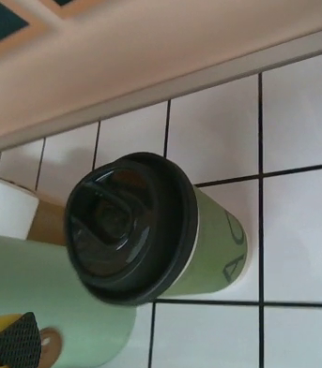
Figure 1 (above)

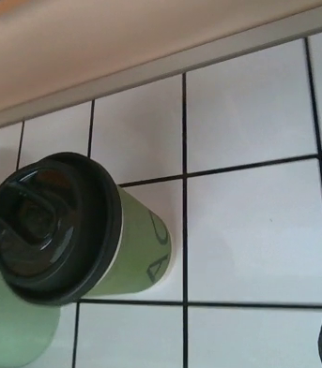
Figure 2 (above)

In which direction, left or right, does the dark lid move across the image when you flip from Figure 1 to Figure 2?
Left.
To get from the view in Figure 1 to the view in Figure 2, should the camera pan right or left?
Right.
